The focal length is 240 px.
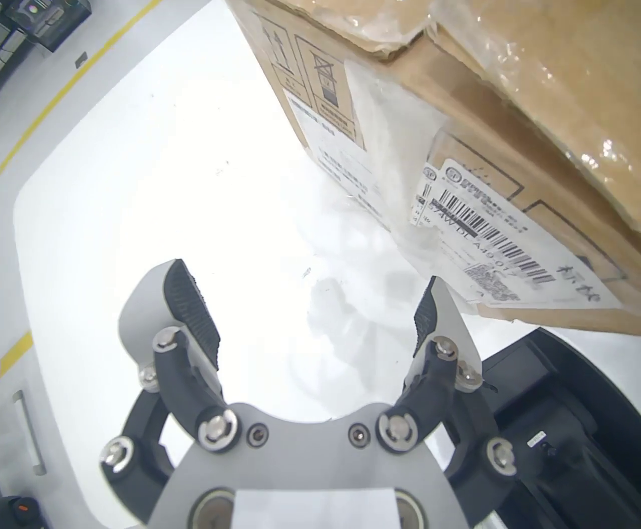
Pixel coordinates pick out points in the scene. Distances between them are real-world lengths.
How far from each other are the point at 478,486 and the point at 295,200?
0.814 feet

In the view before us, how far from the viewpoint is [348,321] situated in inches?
9.04

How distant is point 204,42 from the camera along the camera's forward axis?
325 mm

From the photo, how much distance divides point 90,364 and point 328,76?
42.5 centimetres

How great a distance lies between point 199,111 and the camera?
31.0cm

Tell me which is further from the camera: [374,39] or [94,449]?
[94,449]

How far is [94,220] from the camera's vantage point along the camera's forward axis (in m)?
0.34

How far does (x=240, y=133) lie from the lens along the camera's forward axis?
289 mm

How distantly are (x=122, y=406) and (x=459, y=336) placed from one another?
0.38m

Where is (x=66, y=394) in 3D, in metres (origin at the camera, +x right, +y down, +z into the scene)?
(-0.348, 0.181, 0.309)

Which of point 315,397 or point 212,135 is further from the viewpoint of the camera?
point 212,135

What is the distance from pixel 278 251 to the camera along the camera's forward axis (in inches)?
10.09

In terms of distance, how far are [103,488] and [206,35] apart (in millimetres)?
641

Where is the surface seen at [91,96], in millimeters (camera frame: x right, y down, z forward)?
(-1383, -1064, 1362)

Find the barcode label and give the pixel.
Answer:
[501,240]

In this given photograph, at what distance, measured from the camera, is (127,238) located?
31.3cm

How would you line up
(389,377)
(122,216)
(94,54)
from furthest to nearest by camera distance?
(94,54)
(122,216)
(389,377)

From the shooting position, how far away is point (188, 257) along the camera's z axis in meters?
0.28
